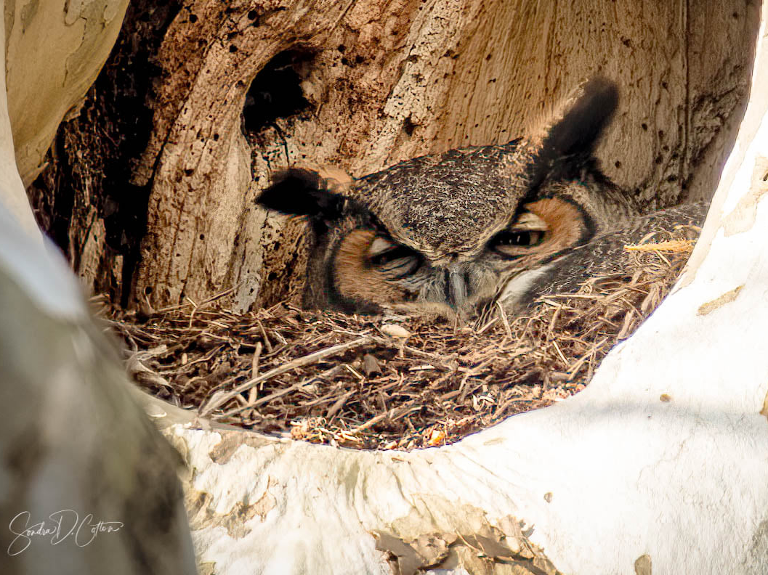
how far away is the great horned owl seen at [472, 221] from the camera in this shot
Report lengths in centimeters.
44.4 cm
